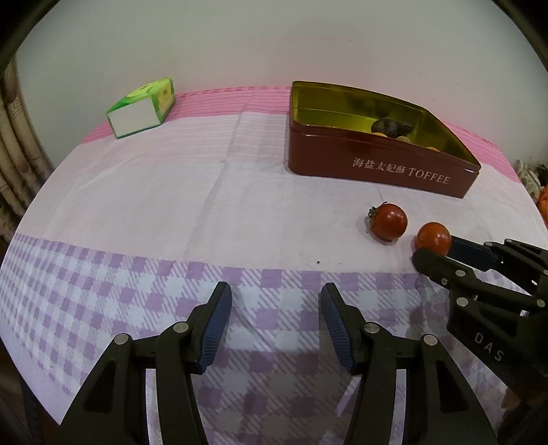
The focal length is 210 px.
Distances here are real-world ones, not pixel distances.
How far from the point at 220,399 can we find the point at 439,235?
0.177 metres

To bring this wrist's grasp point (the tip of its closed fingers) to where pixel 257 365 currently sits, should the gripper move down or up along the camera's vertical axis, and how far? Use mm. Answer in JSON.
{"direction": "down", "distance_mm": 39}

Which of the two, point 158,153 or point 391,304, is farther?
point 158,153

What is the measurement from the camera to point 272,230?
0.152 meters

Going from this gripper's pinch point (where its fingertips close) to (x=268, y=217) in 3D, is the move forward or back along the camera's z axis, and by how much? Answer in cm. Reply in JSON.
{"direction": "forward", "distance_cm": 2.9}

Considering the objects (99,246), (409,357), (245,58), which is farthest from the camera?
(245,58)

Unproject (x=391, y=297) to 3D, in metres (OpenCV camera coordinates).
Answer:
(0.078, 0.044, 0.120)

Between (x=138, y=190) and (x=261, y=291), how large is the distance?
6.47 inches

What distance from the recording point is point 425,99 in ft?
1.067

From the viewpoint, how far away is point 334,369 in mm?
95

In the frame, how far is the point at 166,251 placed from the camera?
0.462 feet

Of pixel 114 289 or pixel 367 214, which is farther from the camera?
pixel 367 214

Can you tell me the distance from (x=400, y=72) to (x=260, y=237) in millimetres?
471

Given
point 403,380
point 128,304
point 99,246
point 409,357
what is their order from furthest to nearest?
1. point 99,246
2. point 128,304
3. point 403,380
4. point 409,357

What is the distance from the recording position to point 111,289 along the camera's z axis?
119mm

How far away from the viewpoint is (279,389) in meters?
0.089

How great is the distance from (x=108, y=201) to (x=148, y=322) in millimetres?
150

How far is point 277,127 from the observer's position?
0.250 meters

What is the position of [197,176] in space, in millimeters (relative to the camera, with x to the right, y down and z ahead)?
(-75, -53, 191)

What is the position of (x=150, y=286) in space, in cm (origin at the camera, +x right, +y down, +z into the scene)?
(-8.6, 3.8, 12.4)

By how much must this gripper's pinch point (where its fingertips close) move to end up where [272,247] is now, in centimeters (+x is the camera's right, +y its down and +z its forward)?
(-0.2, -2.4, 1.3)

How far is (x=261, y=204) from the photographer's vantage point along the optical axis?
168mm

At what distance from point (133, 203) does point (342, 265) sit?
194 millimetres

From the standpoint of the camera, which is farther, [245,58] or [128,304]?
[245,58]

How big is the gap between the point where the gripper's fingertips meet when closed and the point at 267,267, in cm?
1.3

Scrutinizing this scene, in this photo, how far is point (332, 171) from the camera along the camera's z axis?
0.602ft

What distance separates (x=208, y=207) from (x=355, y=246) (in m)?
0.119
